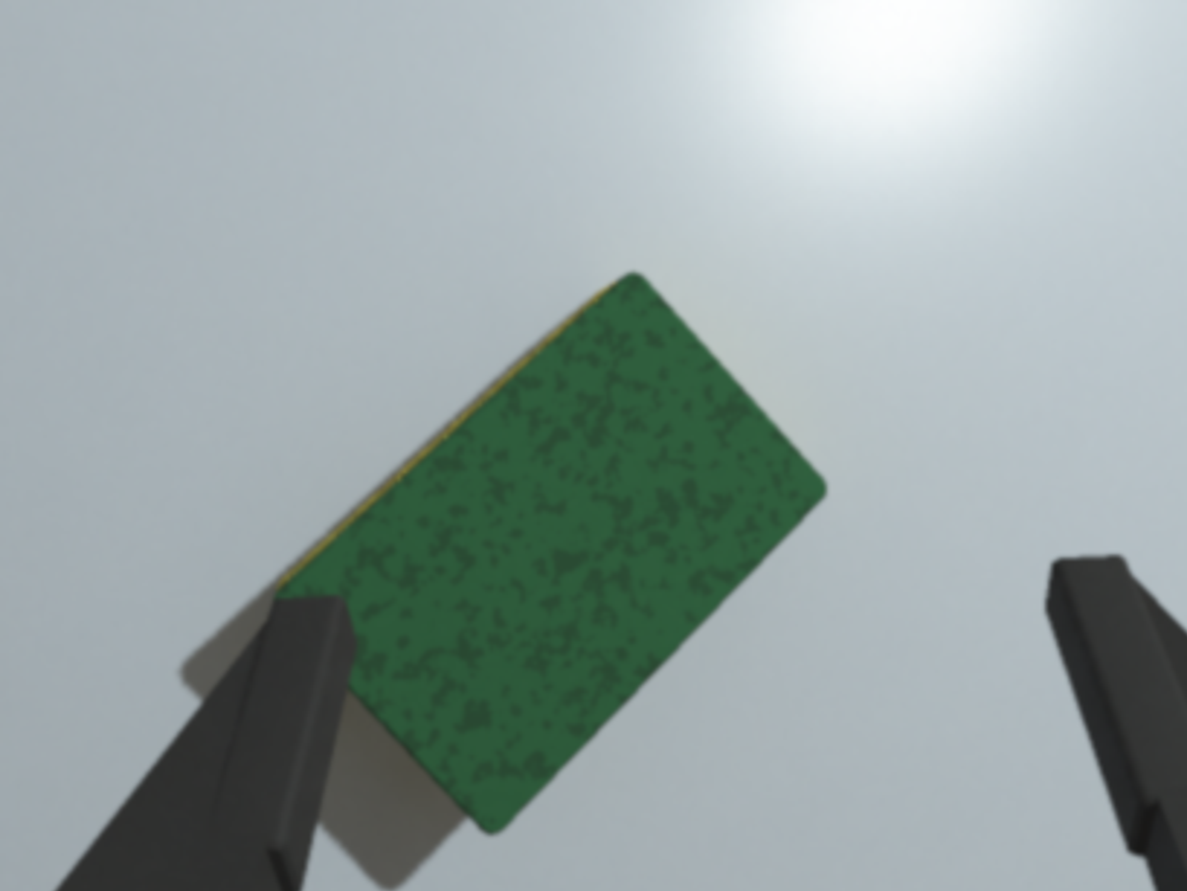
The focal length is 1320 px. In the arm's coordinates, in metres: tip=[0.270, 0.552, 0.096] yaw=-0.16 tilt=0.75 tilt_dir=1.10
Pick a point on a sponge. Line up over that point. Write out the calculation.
Sponge: pixel (558, 547)
Spot straight below the gripper: (521, 538)
Offset right in the picture ≈ 0.008 m
Offset up in the picture ≈ -0.003 m
Picture right, in the arm's axes = (cos(yaw), sin(yaw)) = (cos(-0.16), sin(-0.16)) = (0.987, -0.159)
Picture up, in the arm's axes = (-sin(yaw), cos(yaw)) = (0.159, 0.987)
Move = offset right × picture right + offset up × picture up = 0.008 × (0.987, -0.159) + (-0.003) × (0.159, 0.987) = (0.007, -0.004) m
New position = tip + move = (0.270, 0.552) + (0.007, -0.004) = (0.277, 0.548) m
Distance to move = √(0.007² + (-0.004)²) = 0.008 m
Already lined up (within 0.02 m)? 0.008 < 0.02, so yes
